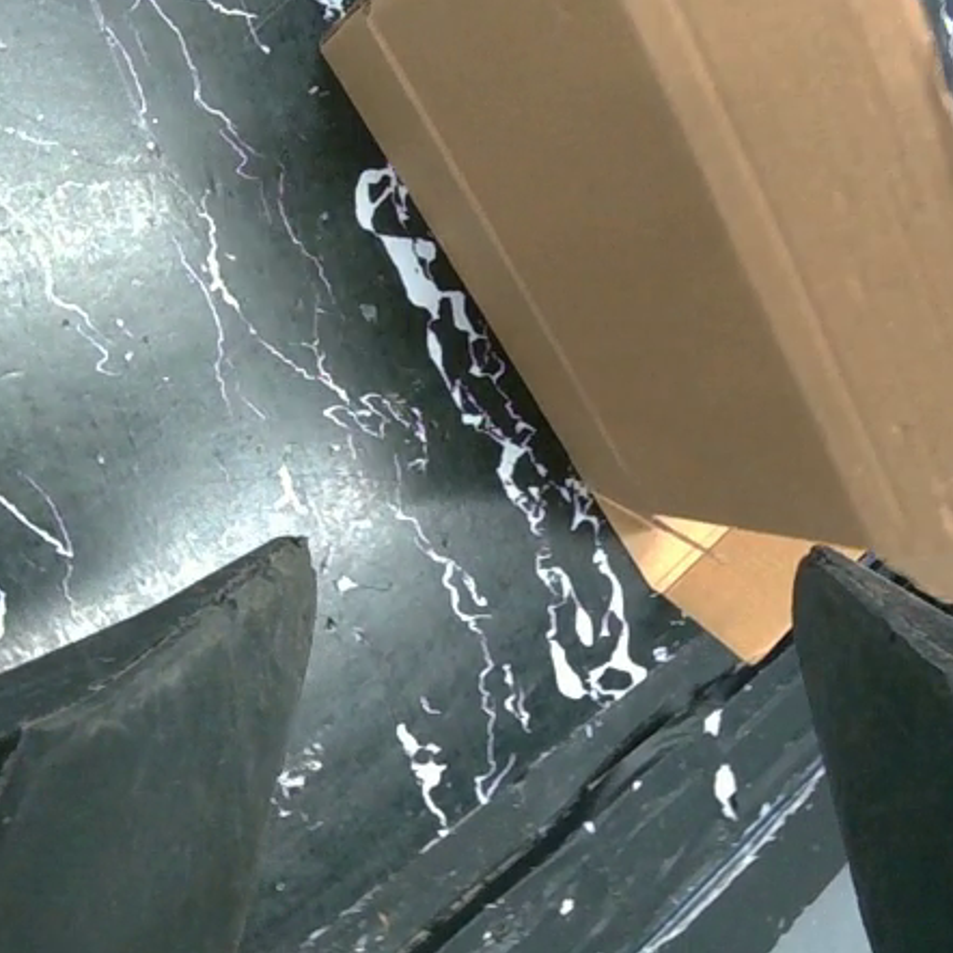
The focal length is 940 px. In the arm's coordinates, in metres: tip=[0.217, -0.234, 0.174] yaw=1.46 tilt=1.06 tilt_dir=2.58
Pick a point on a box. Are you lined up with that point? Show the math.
Box: at (647, 95)
Going straight down, the gripper lands at: (225, 521)
Offset right in the picture ≈ 0.046 m
Offset up in the picture ≈ 0.096 m
Picture right, in the arm's axes = (cos(yaw), sin(yaw)) = (cos(1.46), sin(1.46)) = (0.111, 0.994)
Picture up, in the arm's axes = (-sin(yaw), cos(yaw)) = (-0.994, 0.111)
Move = offset right × picture right + offset up × picture up = 0.046 × (0.111, 0.994) + 0.096 × (-0.994, 0.111) = (-0.090, 0.056) m
New position = tip + move = (0.217, -0.234) + (-0.090, 0.056) = (0.127, -0.178) m
Distance to move = √((-0.090)² + 0.056²) = 0.106 m
Lined up (within 0.02 m)? 0.106 ≥ 0.02, so no
